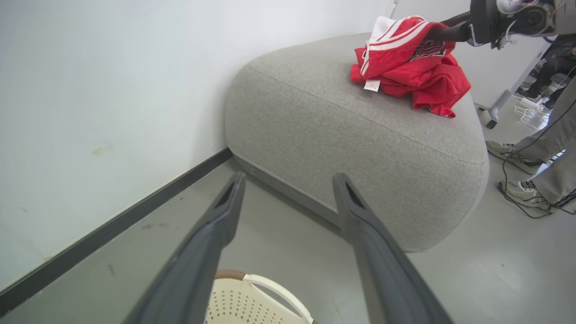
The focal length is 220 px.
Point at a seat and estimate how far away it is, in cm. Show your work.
Location: (360, 134)
Endpoints: (245, 66), (478, 203)
Apparent size = √((478 − 245)² + (203 − 66)²) = 270 px
True size ≈ 52.4 cm
Distance from the camera = focal length × true size / apparent size = 220 × 52.4 / 270 = 42.7 cm
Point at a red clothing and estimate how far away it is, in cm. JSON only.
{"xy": [409, 67], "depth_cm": 36.9}
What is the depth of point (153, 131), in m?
0.432
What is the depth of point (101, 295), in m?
0.382
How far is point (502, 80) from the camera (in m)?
1.316
